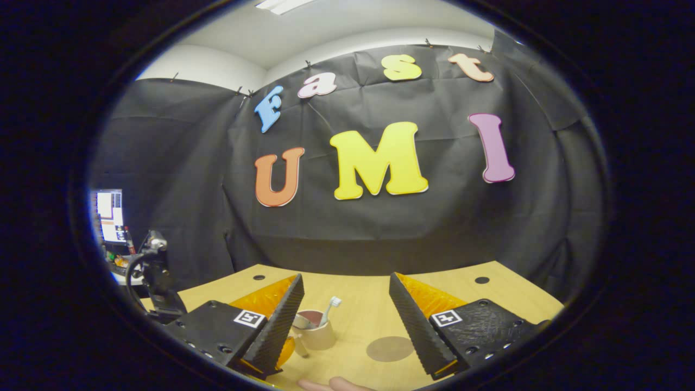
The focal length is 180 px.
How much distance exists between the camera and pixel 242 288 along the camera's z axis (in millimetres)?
495

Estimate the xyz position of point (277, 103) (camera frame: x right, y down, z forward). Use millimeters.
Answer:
(-485, -725, 923)

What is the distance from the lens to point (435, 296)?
89 mm

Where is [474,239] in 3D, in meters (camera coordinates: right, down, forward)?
(0.450, 0.165, 0.493)

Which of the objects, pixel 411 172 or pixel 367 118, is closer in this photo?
pixel 411 172

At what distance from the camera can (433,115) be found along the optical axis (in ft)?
1.874

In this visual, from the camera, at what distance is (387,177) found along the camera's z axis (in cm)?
63.1

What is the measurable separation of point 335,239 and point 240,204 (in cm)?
60.5

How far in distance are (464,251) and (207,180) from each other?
1439 millimetres

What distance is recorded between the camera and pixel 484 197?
1.541 ft

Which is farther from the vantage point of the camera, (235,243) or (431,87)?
(235,243)

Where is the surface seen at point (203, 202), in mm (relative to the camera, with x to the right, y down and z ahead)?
(-914, 24, 800)

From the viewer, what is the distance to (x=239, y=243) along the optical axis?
32.41 inches

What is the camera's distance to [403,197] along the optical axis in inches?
23.59

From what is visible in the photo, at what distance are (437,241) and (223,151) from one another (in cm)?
141.9

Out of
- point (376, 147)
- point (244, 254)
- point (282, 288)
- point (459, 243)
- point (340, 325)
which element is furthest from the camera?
point (244, 254)

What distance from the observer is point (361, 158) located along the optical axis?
0.677 metres

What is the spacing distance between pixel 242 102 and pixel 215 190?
37.02 inches

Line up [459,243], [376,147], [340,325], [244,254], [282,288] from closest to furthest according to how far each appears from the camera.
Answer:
[282,288] < [340,325] < [459,243] < [376,147] < [244,254]

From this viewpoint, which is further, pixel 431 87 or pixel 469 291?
pixel 431 87

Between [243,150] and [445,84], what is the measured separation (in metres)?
1.241

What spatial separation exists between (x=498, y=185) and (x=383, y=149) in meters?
0.474

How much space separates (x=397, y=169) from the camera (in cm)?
61.7
